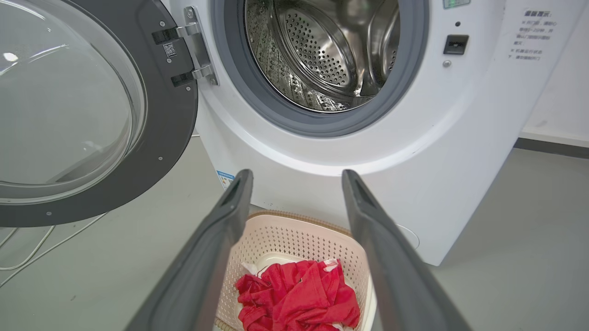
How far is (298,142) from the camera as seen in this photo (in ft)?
1.562

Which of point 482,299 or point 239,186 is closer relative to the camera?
point 239,186

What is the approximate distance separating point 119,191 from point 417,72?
556mm

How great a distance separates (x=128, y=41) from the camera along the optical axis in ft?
1.133

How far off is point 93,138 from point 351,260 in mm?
542

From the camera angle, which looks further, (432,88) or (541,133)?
(541,133)

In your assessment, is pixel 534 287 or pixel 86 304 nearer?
pixel 534 287

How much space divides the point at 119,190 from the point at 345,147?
44.7 centimetres

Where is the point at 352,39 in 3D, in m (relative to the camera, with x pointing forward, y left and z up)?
(0.654, -0.176, 0.362)

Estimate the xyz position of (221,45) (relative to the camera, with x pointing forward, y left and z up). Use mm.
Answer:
(417, 129, 218)

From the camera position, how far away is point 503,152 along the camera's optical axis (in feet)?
0.961

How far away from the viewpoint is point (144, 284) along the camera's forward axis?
0.590 metres

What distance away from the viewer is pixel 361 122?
1.247 ft

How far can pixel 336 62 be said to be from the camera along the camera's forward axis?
71.1cm

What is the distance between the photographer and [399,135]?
0.366 m

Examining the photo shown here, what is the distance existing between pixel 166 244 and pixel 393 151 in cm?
67.9

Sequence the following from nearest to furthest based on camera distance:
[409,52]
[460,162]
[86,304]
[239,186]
[239,186]
[409,52]
[460,162]
[86,304]

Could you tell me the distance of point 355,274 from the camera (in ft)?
1.616

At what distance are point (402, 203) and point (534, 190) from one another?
1.889ft

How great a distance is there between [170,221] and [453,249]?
835mm

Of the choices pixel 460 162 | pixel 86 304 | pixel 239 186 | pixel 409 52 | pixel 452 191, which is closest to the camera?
pixel 239 186

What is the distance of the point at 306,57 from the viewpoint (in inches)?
29.22

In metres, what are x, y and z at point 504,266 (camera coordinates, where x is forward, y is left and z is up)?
(0.511, -0.503, -0.242)
